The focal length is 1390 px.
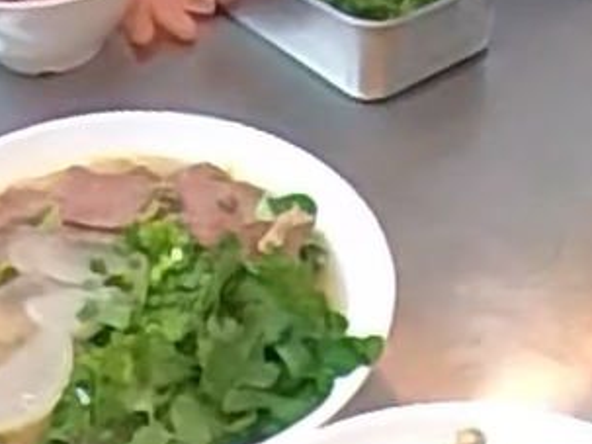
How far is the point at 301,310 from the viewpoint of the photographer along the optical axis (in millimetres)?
589

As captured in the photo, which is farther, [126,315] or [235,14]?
[235,14]

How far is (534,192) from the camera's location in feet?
2.60

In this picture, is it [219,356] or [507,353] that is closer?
[219,356]

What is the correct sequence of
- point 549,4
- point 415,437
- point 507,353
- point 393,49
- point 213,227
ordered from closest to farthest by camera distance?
point 415,437 < point 213,227 < point 507,353 < point 393,49 < point 549,4

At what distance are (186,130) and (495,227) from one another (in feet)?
0.58

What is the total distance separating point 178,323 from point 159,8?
368 mm

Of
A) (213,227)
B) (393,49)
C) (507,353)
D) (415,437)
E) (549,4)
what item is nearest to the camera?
(415,437)

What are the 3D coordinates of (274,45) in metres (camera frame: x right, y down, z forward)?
(-0.013, -0.110, 0.871)

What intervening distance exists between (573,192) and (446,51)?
0.388 ft

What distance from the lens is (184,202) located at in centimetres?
62.1

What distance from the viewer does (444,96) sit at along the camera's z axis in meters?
0.85

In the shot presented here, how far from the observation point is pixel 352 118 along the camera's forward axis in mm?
826

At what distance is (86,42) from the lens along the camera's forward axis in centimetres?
85.5

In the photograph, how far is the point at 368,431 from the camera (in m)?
0.55

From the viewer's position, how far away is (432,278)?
0.70m

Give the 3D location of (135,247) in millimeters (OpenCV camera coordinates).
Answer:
(-70, 11, 606)

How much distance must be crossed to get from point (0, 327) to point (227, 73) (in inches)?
12.57

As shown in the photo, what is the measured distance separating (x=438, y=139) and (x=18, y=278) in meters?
0.30

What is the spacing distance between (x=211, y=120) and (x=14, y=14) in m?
0.19

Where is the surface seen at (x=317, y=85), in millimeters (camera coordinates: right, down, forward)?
(13, -83, 848)

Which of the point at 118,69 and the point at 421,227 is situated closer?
the point at 421,227

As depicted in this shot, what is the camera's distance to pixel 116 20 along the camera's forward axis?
84.8 centimetres
